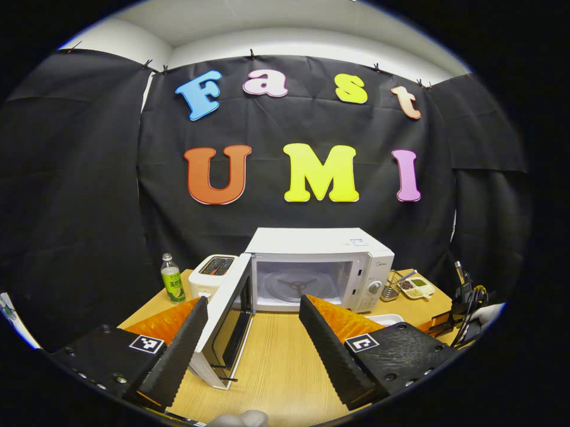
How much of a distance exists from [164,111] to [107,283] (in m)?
0.997

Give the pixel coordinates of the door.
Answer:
(227,323)

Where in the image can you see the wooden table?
(277,362)

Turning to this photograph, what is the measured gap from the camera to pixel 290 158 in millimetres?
808

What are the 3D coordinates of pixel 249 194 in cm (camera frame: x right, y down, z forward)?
(-15.4, -9.2, 80.3)

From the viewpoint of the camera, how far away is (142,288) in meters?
0.681

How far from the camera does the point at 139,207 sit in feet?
2.274

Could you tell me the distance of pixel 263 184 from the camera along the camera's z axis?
0.808 meters

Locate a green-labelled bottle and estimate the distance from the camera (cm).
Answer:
(171, 283), 46.3 cm

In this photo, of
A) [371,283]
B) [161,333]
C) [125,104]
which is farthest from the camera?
[125,104]

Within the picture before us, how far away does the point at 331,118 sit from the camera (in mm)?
803

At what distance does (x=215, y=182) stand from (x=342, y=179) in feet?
1.867

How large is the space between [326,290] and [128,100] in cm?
127.5

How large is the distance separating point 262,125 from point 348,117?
43.9cm

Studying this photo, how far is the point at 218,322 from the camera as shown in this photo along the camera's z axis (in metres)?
0.208

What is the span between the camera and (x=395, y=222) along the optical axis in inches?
33.22

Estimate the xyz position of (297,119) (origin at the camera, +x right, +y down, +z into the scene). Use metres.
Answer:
(0.075, -0.500, 0.792)

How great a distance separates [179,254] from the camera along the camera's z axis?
2.606 feet

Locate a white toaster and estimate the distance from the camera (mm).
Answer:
[213, 271], 482 mm

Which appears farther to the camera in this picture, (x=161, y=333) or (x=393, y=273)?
(x=393, y=273)
